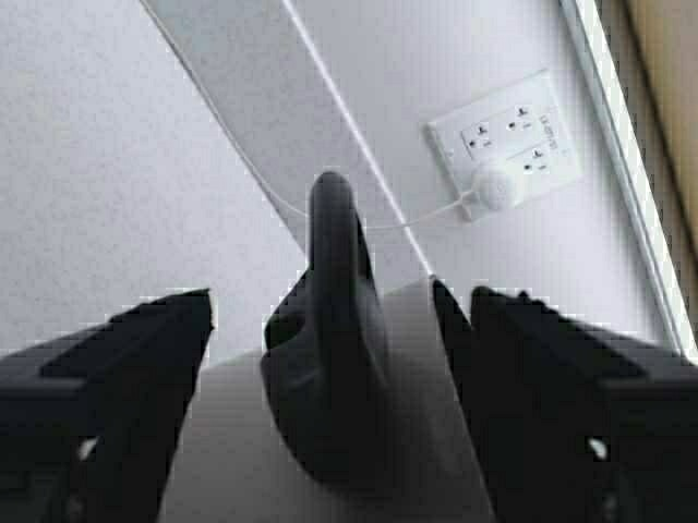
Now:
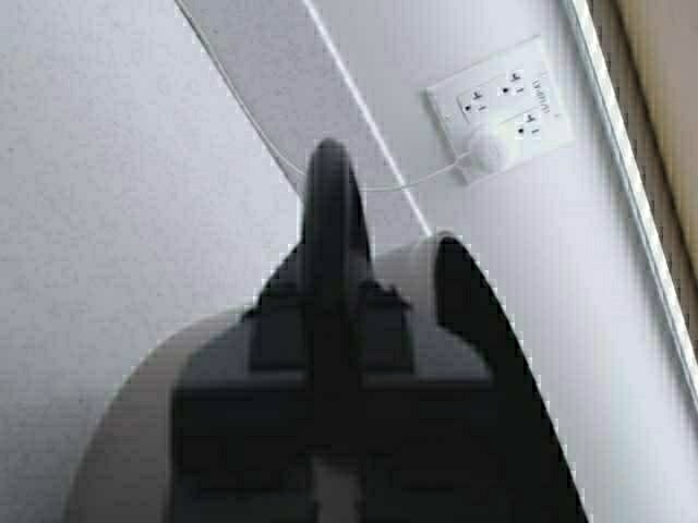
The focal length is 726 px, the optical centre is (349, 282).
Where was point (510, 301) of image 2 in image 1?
hidden
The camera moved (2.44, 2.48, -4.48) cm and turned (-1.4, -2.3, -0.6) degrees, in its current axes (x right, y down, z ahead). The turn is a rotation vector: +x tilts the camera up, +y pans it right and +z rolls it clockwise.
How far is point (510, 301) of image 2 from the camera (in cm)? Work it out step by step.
Same point in image 1: hidden, so can't triangulate
Estimated depth ≈ 77.4 cm
